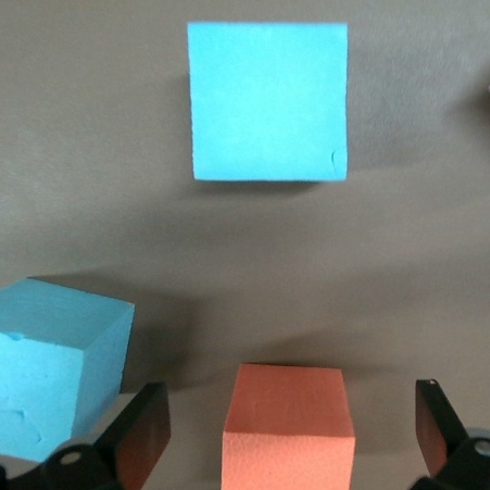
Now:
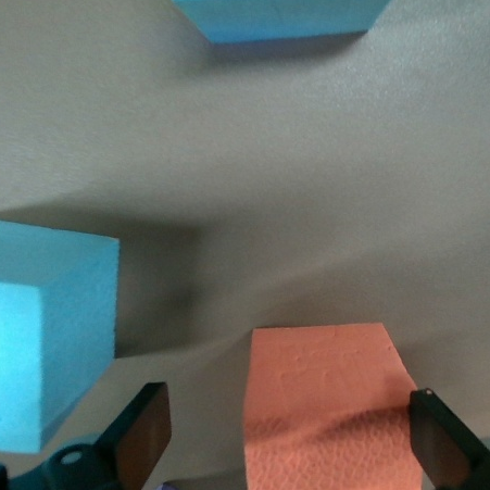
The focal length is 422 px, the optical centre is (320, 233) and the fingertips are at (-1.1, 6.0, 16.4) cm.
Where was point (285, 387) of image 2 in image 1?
[257, 413]
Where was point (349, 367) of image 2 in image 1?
[307, 403]
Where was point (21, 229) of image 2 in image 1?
[64, 293]
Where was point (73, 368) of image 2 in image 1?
[93, 403]
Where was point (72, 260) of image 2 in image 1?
[103, 325]
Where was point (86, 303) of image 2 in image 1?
[108, 356]
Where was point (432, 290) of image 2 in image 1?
[378, 353]
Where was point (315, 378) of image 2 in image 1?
[280, 409]
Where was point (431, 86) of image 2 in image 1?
[378, 214]
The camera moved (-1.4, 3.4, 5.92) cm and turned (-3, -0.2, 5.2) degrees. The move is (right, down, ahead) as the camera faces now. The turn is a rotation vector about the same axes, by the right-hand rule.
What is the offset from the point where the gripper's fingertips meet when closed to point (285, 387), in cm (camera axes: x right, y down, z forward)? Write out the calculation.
In image 1: (257, 413)
Lens distortion: too large to triangulate
Estimated depth ≈ 14.5 cm
Right of the camera = (x - centre x) × depth / focal length = (285 - 320) × 14.5 / 422 = -1.2 cm
Down from the camera = (y - centre y) × depth / focal length = (387 - 233) × 14.5 / 422 = 5.3 cm
From the fingertips = (right, down, depth) - fingertips = (-1.2, 5.3, 14.5) - (-1.1, 6.0, 16.4) = (-0.1, -0.7, -1.9) cm
If I closed now, would that point be between the fingertips? yes
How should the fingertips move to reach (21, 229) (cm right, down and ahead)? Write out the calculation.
In image 1: (64, 293)
Lens distortion: small
With the camera's turn undone = (64, 293) rotated by (3, 0.2, -5.2) degrees = (73, 293)
Shift in y = 293 - 229 = 64 px
Pixels from centre = 293 - 233 = 60 px
Depth = (focal length × move down - pixels from centre × move ahead) / shift = (422 × 3.4 - 60 × 5.92) / 64 = (1434.8 - 355.2) / 64 = 1079.6 / 64 = 16.9 cm
Right of the camera ≈ -12.2 cm
Down from the camera ≈ -0.1 cm
From the fingertips = (right, down, depth) - fingertips = (-12.2, -0.1, 16.9) - (-1.1, 6.0, 16.4) = (-11.1, -6.1, 0.5) cm
If I closed now, would that point be between the fingertips? no
